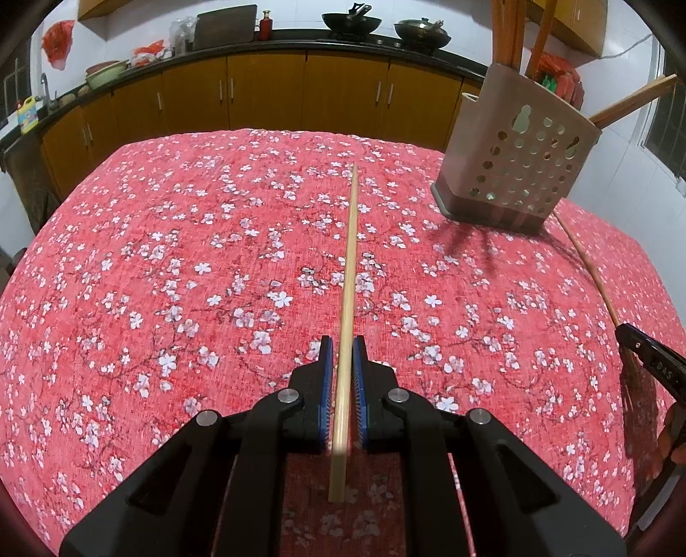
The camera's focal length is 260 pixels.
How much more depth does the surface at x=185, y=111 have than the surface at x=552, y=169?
Approx. 82.5 cm.
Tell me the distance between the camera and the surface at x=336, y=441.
Approx. 8.4 cm.
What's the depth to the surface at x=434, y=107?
Approx. 106.3 cm.
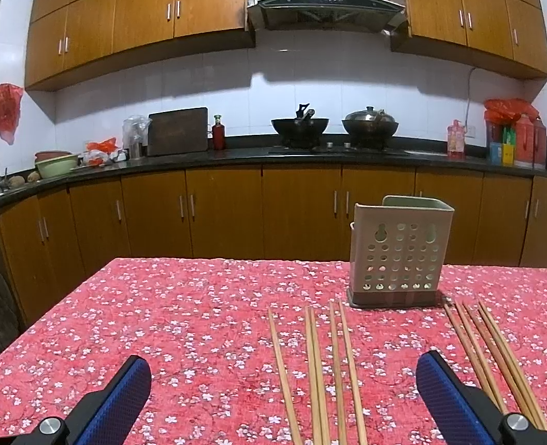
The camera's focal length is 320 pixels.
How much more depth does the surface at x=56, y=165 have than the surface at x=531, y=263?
Approx. 27.0 cm.
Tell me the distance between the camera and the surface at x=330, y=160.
Approx. 147.7 cm.
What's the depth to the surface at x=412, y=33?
Approx. 146.6 cm.
